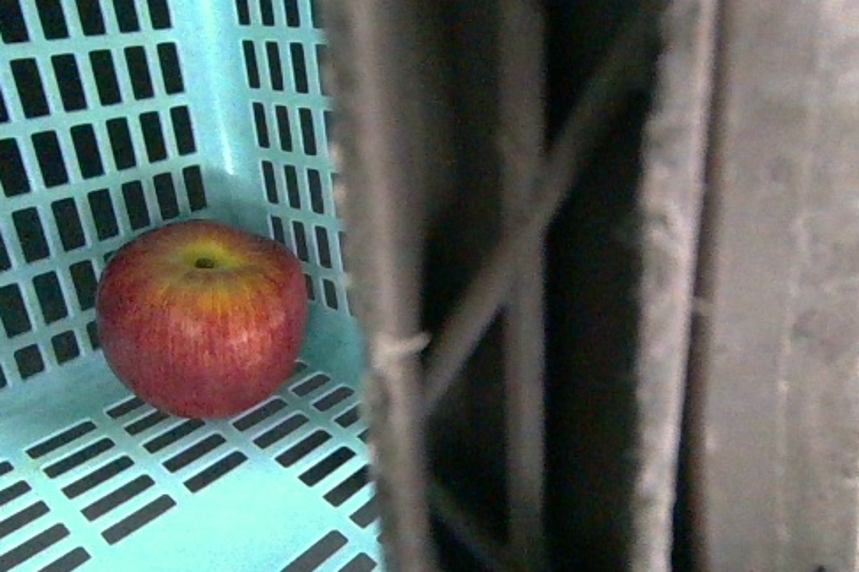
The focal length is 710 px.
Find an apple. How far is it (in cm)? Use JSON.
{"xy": [202, 316], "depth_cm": 25.5}
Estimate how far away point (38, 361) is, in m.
0.277
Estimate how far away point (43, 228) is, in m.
0.265
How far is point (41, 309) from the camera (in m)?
0.273
